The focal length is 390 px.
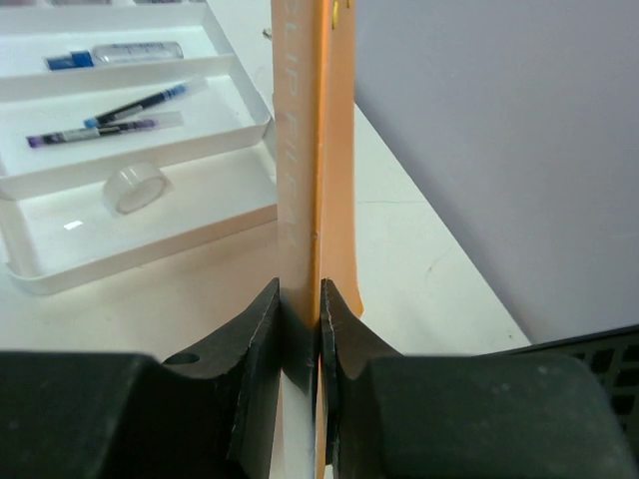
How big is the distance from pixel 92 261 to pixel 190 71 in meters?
0.253

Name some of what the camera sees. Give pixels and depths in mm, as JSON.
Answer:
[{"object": "folder", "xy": [311, 150], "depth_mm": 103}]

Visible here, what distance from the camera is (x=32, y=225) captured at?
331 mm

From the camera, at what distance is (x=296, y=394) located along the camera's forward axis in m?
0.127

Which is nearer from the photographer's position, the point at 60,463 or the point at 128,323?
the point at 60,463

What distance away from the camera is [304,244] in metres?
0.112

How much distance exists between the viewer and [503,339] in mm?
478

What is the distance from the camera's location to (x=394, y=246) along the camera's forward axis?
1.543ft

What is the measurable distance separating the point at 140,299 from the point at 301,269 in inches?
10.84

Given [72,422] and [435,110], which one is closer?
[72,422]

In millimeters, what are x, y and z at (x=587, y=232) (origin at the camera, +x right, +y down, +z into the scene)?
(278, -14, 401)

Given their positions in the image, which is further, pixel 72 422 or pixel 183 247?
pixel 183 247

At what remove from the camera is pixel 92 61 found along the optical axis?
38.3 cm

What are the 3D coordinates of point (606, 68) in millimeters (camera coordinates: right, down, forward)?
(245, -151, 331)

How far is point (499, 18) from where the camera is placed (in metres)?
0.375

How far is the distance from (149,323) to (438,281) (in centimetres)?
32.4

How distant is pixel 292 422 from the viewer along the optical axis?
0.439 feet

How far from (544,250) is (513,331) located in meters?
0.112
